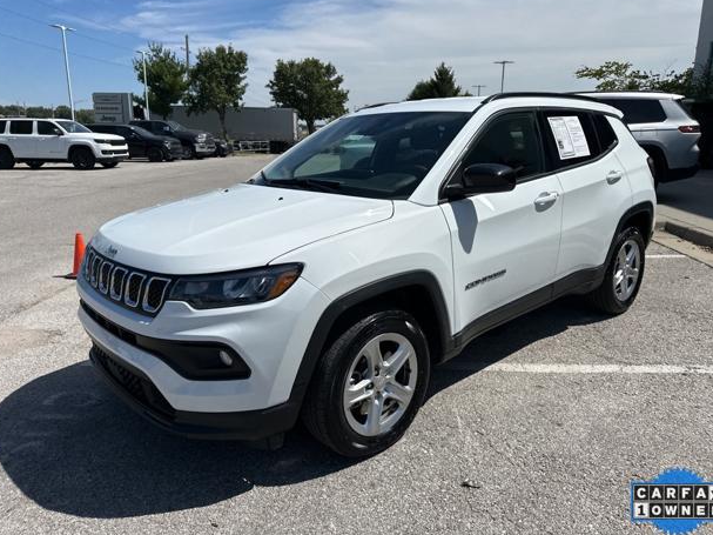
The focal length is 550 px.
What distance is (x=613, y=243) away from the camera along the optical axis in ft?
14.0

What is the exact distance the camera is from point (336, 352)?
248 cm

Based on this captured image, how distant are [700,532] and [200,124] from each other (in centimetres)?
5693

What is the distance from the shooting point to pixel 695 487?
2.54 m

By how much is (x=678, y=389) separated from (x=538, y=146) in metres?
1.79

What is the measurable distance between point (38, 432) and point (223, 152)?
33.2m

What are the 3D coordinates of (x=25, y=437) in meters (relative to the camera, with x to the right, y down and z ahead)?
(-1.82, 0.93, 3.02)

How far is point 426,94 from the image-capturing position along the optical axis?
71.4m

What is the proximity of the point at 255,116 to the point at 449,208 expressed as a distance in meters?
53.0

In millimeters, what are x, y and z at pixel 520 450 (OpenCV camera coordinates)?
(851, 947, 2837)

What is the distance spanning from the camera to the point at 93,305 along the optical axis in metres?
2.73

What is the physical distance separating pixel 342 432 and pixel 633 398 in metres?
1.90

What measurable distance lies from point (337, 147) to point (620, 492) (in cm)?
262

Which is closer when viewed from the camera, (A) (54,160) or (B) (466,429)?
(B) (466,429)

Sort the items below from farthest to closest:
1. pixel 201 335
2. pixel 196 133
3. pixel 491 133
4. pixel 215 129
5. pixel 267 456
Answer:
1. pixel 215 129
2. pixel 196 133
3. pixel 491 133
4. pixel 267 456
5. pixel 201 335

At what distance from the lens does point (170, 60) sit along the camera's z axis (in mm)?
49787

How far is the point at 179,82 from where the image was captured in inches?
1932

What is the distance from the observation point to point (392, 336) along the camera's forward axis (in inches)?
107

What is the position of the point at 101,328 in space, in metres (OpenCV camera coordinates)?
(-1.26, 0.30, 2.72)

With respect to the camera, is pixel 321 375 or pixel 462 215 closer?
pixel 321 375

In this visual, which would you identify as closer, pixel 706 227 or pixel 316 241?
pixel 316 241

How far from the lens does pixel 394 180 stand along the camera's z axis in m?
3.09

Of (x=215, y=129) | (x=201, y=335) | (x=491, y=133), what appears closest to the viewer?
(x=201, y=335)
